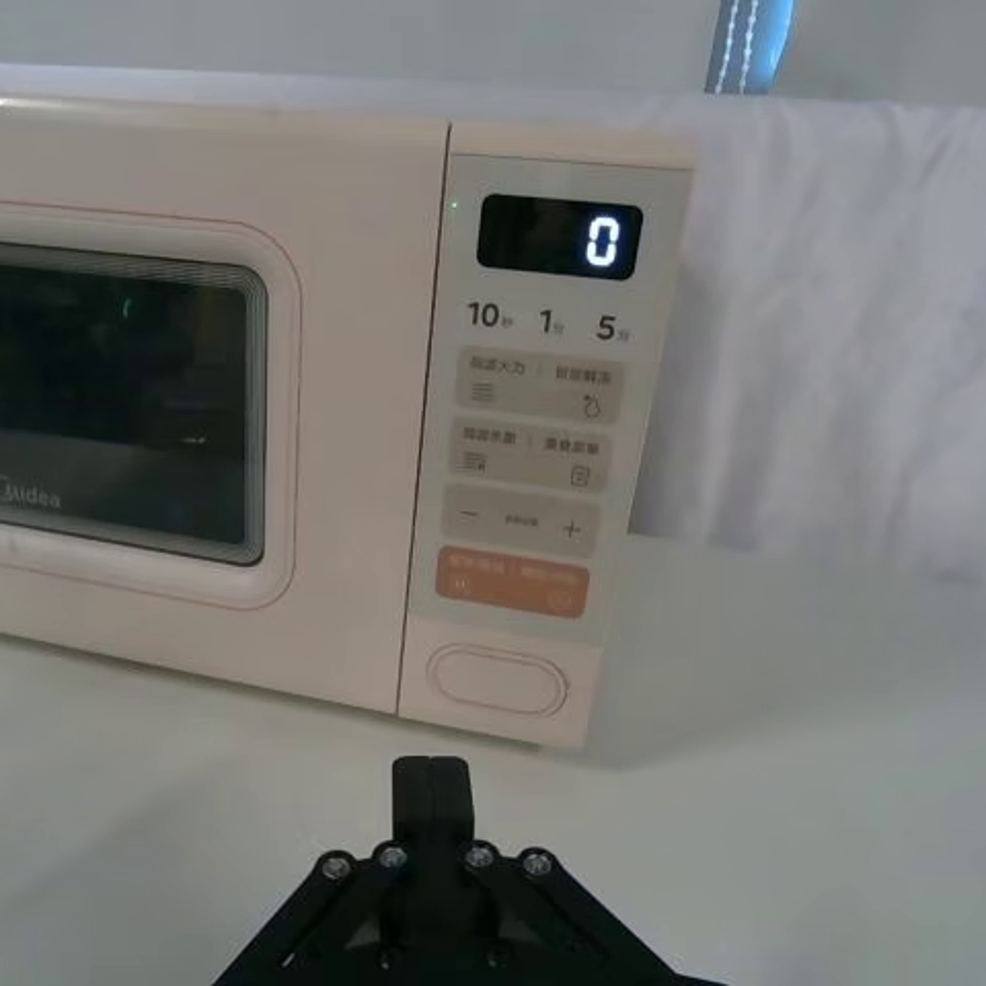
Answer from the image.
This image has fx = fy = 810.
[request] how long is the thing, the wide cream-white pill-shaped button at column 475, row 676
In centimetres, please.
[reply] 5.7 cm
[request] Where along the depth axis is the wide cream-white pill-shaped button at column 475, row 676, counting from the camera (centimetres)?
[reply] 33.6 cm
